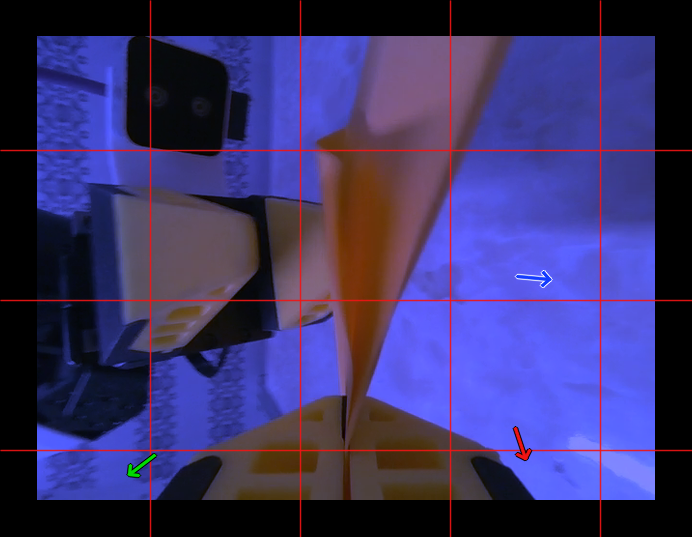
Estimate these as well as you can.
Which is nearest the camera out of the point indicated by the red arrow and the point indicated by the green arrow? The point indicated by the red arrow.
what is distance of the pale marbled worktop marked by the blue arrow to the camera 19.3 cm.
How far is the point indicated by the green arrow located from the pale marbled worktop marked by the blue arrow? 81.4 cm.
